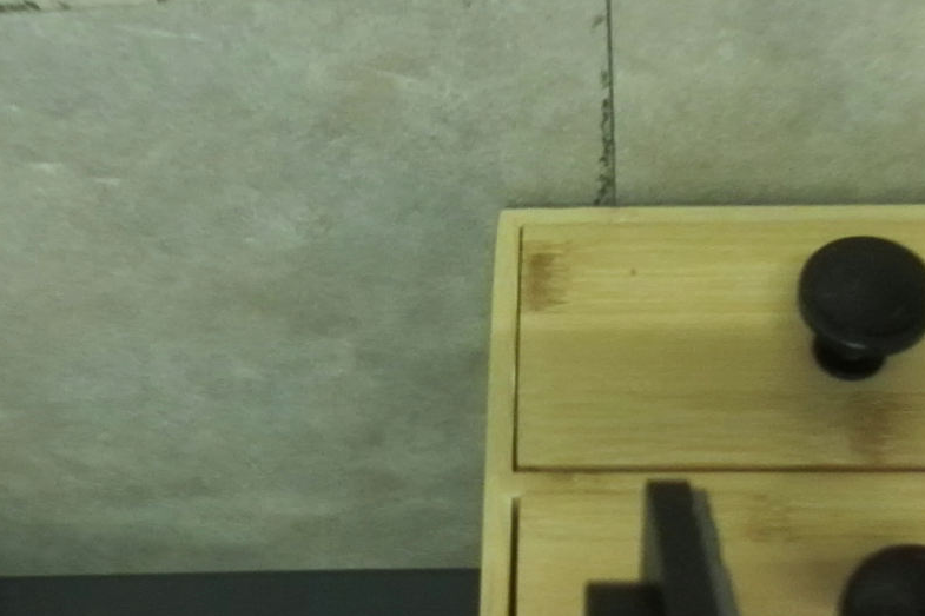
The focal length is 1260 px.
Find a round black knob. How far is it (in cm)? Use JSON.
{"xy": [869, 296], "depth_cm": 24.6}
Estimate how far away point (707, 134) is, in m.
0.294
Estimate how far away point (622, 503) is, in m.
0.239
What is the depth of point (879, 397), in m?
0.249
